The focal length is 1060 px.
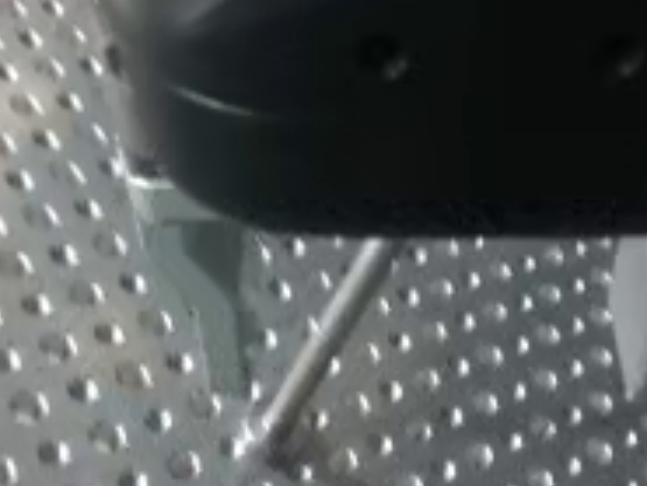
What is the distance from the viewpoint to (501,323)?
345mm

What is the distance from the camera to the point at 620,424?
33.4cm

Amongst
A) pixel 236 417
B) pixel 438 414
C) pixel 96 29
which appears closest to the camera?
pixel 236 417

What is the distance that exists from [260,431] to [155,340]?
40mm

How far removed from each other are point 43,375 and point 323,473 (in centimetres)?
7.7

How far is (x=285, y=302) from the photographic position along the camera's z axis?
315mm

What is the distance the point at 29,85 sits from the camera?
337 mm

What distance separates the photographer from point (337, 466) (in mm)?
283

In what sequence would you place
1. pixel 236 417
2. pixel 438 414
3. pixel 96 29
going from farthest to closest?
pixel 96 29, pixel 438 414, pixel 236 417

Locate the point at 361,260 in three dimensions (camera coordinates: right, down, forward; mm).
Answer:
(8, 4, 233)

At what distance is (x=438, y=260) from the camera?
1.161 ft

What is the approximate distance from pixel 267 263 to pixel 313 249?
0.018m

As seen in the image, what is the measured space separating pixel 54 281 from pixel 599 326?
0.603 ft

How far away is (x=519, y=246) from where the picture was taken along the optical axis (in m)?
0.375

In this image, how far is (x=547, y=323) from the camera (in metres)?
0.354

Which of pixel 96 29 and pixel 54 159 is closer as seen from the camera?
pixel 54 159

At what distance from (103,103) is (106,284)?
0.244 feet

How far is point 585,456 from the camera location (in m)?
0.320

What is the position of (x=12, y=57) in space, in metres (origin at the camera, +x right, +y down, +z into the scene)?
(-0.097, -0.058, 0.342)

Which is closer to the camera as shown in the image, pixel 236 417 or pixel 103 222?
pixel 236 417

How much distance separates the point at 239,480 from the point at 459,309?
10.5 cm

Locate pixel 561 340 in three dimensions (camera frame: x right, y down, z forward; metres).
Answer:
(0.079, 0.033, 0.350)
